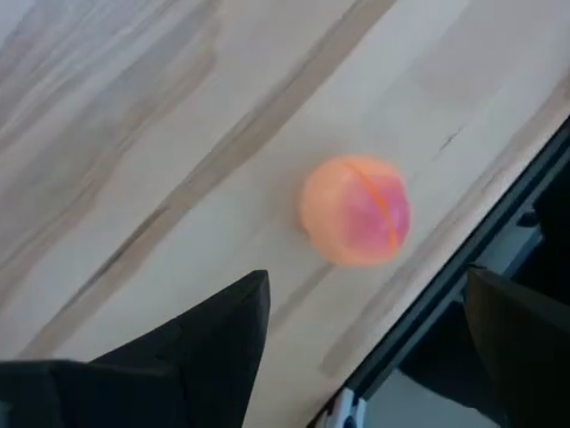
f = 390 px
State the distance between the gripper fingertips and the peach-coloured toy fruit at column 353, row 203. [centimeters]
Approximately 6.8 cm.
